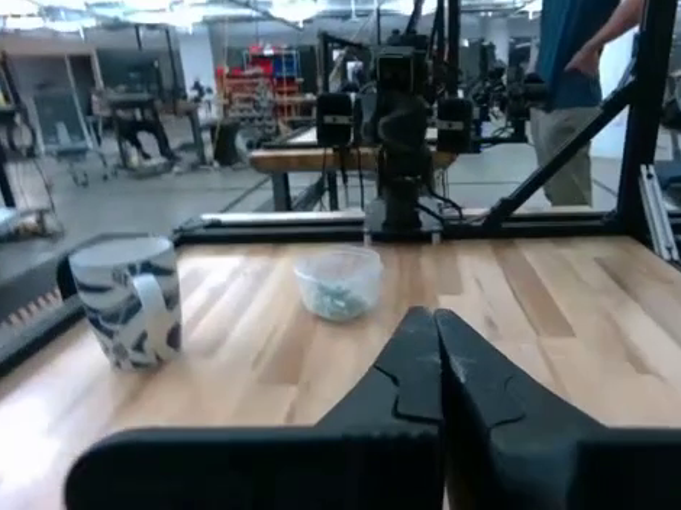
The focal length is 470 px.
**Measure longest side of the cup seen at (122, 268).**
0.125 m

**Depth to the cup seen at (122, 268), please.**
0.390 m

